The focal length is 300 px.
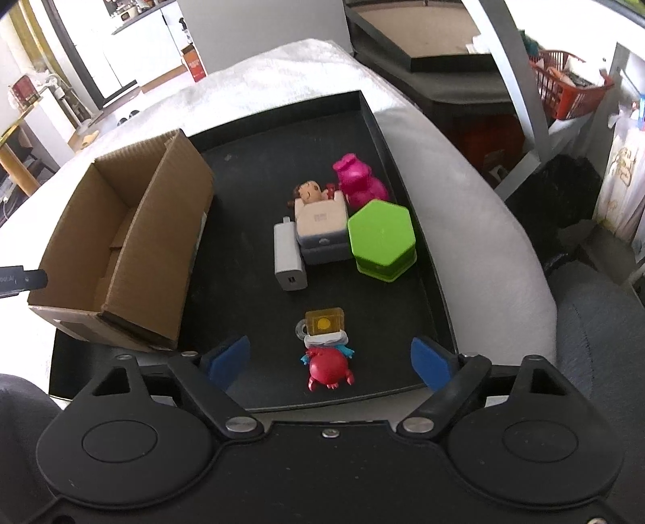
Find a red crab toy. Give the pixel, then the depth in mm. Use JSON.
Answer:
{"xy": [329, 362], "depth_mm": 175}

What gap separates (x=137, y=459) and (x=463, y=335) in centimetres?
19.4

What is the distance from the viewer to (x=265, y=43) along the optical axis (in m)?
1.109

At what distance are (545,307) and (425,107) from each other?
1.075 feet

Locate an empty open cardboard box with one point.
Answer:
(120, 250)

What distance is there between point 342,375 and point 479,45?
0.588 m

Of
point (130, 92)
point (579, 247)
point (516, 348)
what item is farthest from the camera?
point (130, 92)

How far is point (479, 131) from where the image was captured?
472 millimetres

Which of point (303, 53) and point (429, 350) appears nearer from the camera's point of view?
point (429, 350)

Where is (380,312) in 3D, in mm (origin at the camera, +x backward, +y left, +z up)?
(-205, -34, -32)

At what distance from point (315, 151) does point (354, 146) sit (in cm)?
4.0

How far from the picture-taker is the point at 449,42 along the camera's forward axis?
0.432 meters

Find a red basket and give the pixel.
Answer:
(572, 93)

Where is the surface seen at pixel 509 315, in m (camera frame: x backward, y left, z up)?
(-0.187, -0.128, -0.036)

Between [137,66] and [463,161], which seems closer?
[463,161]

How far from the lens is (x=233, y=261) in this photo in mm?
245

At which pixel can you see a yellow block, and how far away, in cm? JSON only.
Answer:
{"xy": [324, 322], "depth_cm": 19.0}

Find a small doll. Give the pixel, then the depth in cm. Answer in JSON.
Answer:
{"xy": [308, 193], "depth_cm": 23.6}

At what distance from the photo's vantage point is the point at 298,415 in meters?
0.176

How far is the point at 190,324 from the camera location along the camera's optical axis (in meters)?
0.222

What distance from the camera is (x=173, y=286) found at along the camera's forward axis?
0.663ft

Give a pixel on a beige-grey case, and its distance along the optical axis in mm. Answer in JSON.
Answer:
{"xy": [320, 229], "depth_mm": 202}

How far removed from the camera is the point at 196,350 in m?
0.210
